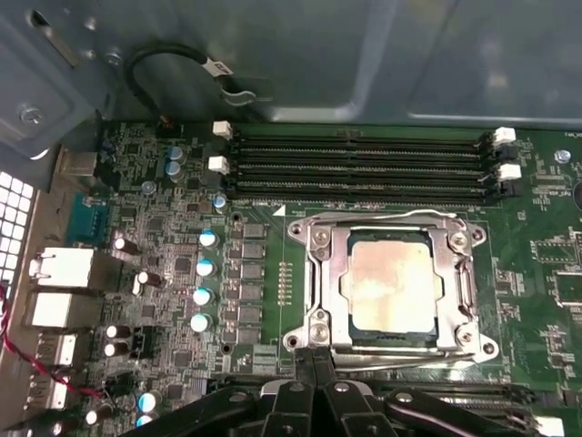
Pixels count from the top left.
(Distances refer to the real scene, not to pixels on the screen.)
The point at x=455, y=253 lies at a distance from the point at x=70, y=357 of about 188 millimetres.
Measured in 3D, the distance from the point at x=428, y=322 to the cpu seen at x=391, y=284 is 24 millimetres.
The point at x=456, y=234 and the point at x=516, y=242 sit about 34 millimetres from each other.
